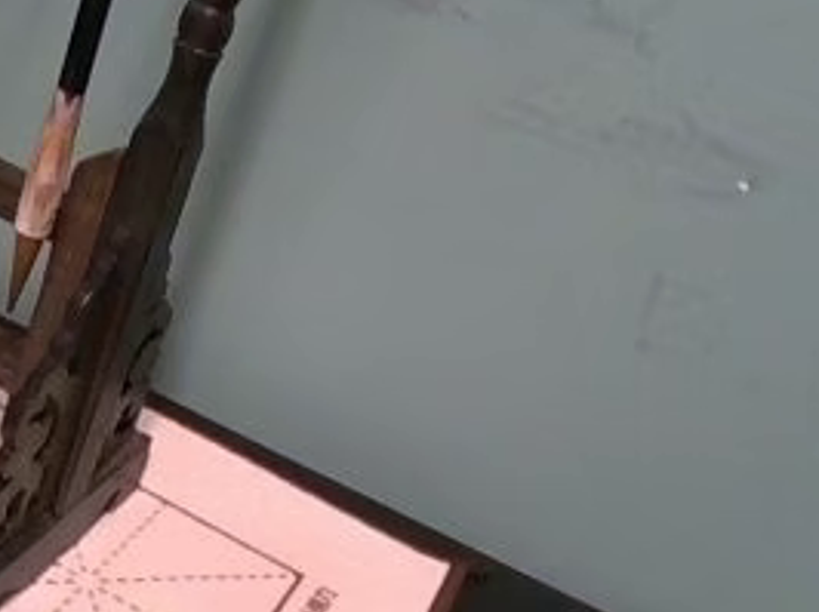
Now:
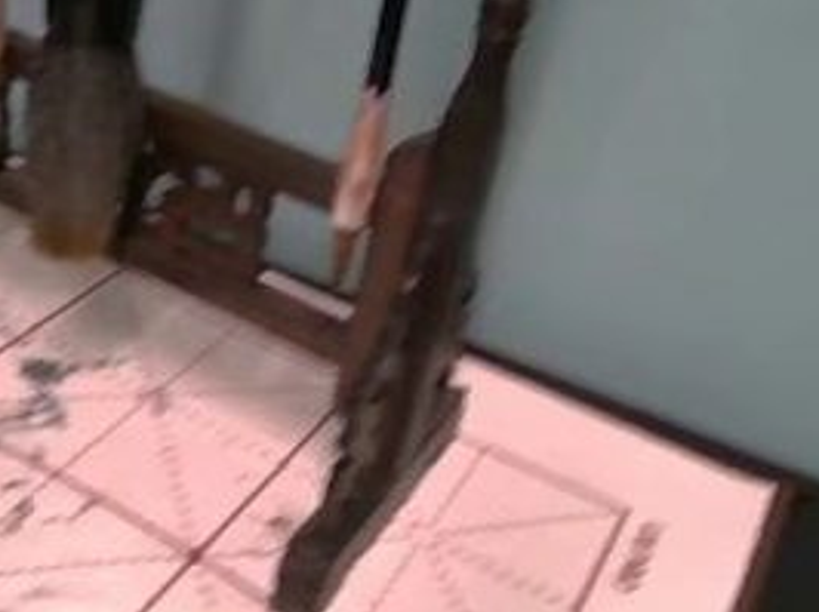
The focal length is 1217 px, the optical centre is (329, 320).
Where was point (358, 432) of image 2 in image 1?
[16, 450]
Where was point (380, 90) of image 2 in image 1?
[72, 95]
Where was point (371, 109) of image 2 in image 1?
[61, 112]
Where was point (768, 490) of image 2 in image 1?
[446, 567]
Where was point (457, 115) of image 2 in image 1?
[148, 128]
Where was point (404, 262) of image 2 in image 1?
[83, 276]
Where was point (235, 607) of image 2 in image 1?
out of view
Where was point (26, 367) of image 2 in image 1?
out of view
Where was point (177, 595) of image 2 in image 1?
out of view
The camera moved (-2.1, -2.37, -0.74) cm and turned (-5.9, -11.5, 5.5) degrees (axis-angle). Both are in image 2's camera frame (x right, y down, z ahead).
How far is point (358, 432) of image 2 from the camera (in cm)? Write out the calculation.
Match in image 1: (16, 450)
Lens distortion: small
With the camera's turn undone = (16, 450) rotated by (5.9, 11.5, -5.5) degrees = (275, 339)
Parallax in y = 339 - 432 = -93 px
Pixels from centre = 339 - 320 = 19 px
Depth = (focal length × move down - pixels from centre × move ahead) / parallax = (1217 × (-2.37) - 19 × (-0.74)) / (-93) = (-2884.29 - (-14.06)) / (-93) = -2870.23 / (-93) = 30.9 cm
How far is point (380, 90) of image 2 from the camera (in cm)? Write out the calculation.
Match in image 1: (72, 95)
Lens distortion: small
With the camera's turn undone = (72, 95) rotated by (5.9, 11.5, -5.5) degrees = (290, -17)
Parallax in y = -17 - 90 = -107 px
Pixels from centre = -17 - 320 = -337 px
Depth = (focal length × move down - pixels from centre × move ahead) / parallax = (1217 × (-2.37) - (-337) × (-0.74)) / (-107) = (-2884.29 - 249.38) / (-107) = -3133.67 / (-107) = 29.3 cm
